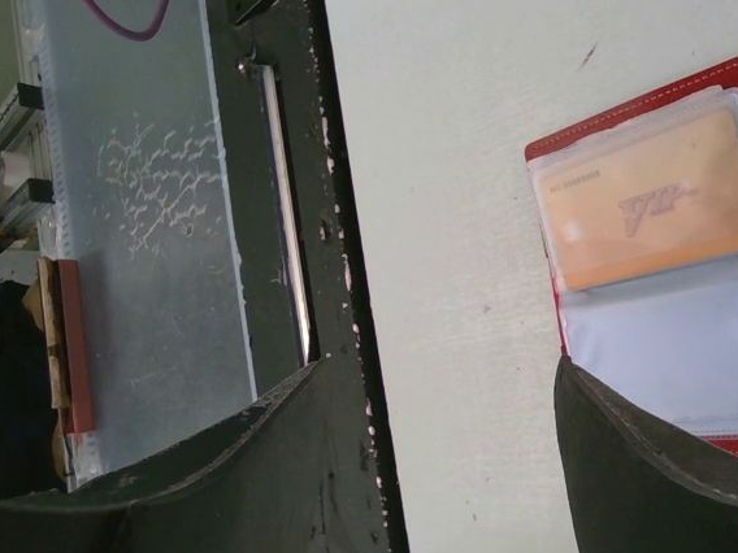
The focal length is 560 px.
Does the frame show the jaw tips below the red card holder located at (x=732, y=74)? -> yes
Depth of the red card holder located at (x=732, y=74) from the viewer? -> ~22.1 cm
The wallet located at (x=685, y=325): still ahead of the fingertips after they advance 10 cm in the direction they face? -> no
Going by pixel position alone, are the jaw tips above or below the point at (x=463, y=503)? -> above
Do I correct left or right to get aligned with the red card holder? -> right
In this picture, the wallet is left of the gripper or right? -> right
